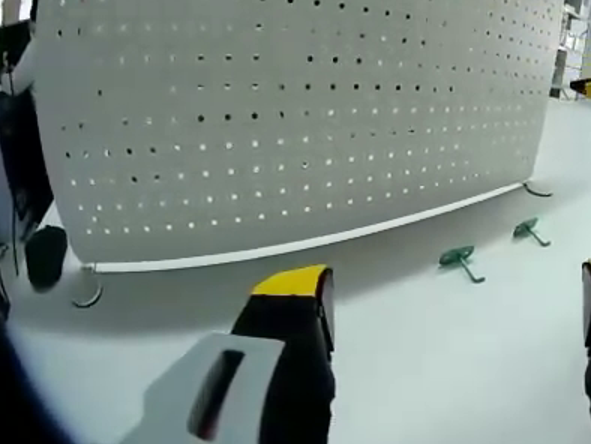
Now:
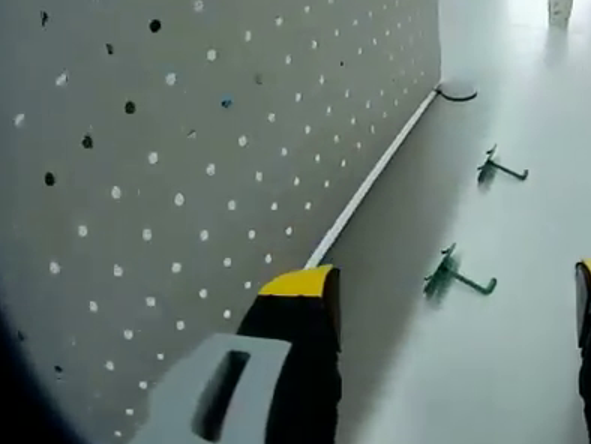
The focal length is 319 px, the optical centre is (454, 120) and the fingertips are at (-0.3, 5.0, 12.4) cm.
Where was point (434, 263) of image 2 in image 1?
[453, 247]
